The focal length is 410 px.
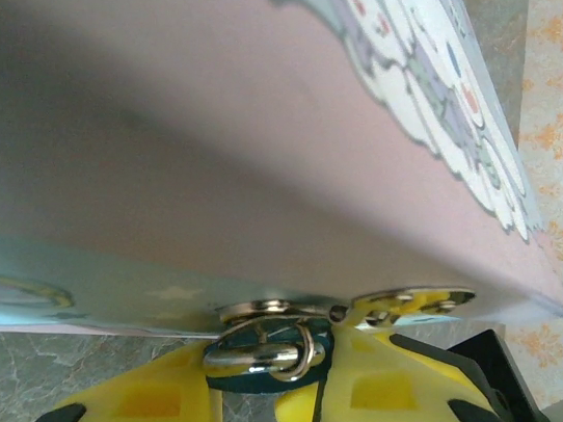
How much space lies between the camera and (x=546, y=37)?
55.9cm

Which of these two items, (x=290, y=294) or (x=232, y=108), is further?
(x=290, y=294)

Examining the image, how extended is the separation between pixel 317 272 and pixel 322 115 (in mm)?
26

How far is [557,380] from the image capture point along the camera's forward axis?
0.56m

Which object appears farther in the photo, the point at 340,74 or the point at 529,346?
the point at 529,346

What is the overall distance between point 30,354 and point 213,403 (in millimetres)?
79

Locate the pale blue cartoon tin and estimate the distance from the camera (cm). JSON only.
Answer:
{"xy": [245, 109], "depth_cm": 4.0}

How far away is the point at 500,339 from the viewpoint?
16.9 centimetres

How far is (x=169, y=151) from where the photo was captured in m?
0.04

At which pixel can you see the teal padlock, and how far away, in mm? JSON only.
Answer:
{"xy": [242, 379], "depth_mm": 75}

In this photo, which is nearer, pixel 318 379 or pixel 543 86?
pixel 318 379

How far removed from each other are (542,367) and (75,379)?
630 mm

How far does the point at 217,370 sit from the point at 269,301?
0.049ft

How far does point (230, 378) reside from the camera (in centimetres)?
7.4

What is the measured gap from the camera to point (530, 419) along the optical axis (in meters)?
0.14

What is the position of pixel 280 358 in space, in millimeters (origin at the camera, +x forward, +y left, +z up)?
(71, 0, -25)

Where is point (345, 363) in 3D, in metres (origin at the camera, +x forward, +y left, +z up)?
(0.077, -0.012, -0.028)

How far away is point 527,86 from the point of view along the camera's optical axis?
575mm

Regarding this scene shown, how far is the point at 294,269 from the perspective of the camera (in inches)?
2.45
